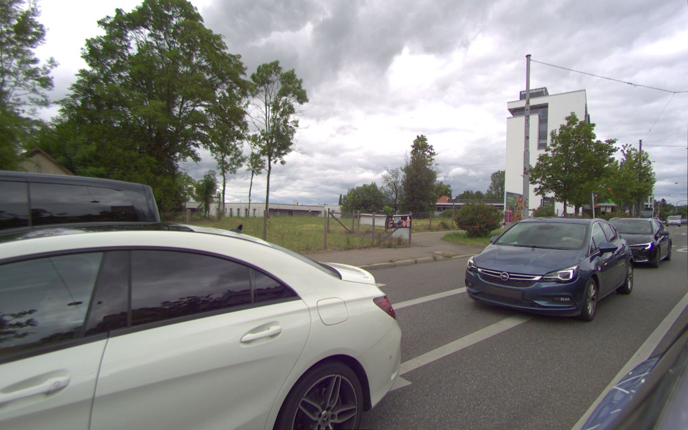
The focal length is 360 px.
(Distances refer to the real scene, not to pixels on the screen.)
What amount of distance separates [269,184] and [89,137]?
15.1 meters

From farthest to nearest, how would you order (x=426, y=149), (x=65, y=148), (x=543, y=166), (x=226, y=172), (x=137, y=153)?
(x=426, y=149) > (x=226, y=172) > (x=543, y=166) > (x=137, y=153) > (x=65, y=148)

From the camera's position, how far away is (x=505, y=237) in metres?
6.56

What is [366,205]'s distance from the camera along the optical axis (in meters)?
57.0

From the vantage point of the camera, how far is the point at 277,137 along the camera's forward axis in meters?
31.6

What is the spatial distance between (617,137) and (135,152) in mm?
32754

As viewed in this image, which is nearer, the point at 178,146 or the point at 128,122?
the point at 128,122

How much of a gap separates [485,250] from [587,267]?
141 cm

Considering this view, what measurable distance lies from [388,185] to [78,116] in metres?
47.4

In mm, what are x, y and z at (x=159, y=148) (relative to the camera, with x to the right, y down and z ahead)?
(-12418, -4135, 24533)

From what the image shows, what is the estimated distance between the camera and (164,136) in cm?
2443

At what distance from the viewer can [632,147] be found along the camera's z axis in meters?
45.3

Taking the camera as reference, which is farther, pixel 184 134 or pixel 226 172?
pixel 226 172

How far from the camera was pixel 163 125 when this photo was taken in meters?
22.6

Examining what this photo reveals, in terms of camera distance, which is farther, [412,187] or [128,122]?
[412,187]

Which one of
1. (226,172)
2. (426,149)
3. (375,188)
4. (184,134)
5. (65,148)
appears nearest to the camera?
(65,148)

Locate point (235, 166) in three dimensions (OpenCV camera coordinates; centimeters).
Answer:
(-1135, -476, 3909)

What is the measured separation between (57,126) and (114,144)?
10.5 ft

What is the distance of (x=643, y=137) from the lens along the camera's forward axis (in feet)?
153

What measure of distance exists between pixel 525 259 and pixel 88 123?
24802 mm

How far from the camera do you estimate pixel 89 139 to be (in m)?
20.4

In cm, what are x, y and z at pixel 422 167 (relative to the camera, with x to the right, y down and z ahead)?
(1390, -700, 5976)

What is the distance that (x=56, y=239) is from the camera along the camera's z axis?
1.49 m
